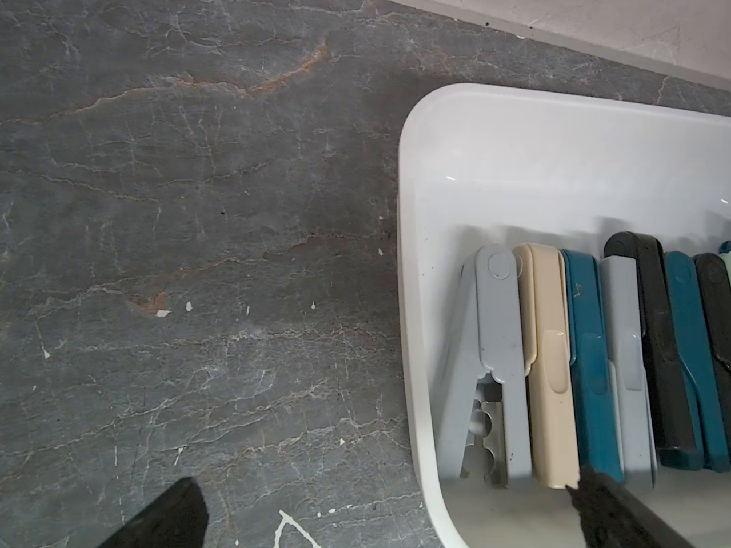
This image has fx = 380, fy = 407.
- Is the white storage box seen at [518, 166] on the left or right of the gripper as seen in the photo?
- To bring the tool in line with the white storage box seen at [518, 166], nudge it right.
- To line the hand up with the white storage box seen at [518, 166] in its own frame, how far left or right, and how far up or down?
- The sideways and vertical offset from the gripper's axis to the white storage box seen at [518, 166] is 9 centimeters right and 3 centimeters up.
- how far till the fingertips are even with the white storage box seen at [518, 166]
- In the pointing direction, the distance still to close between the jaws and the white storage box seen at [518, 166] is 23 centimeters.
